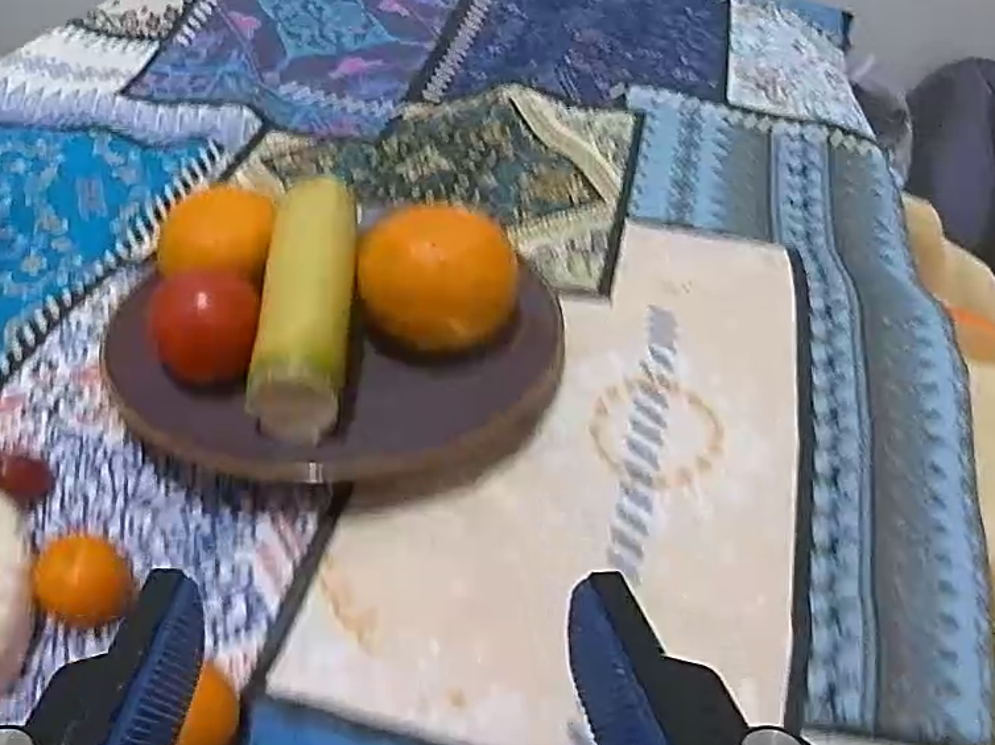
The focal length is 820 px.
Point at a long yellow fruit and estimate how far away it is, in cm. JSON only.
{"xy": [302, 299], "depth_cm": 30.2}
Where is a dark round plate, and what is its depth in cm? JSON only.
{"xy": [484, 390], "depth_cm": 31.3}
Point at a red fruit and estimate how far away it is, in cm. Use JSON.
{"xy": [207, 323], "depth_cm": 30.7}
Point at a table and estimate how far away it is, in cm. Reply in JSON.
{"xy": [719, 390], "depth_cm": 31.7}
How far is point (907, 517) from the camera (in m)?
0.27
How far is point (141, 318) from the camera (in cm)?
35.6
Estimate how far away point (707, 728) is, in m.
0.08
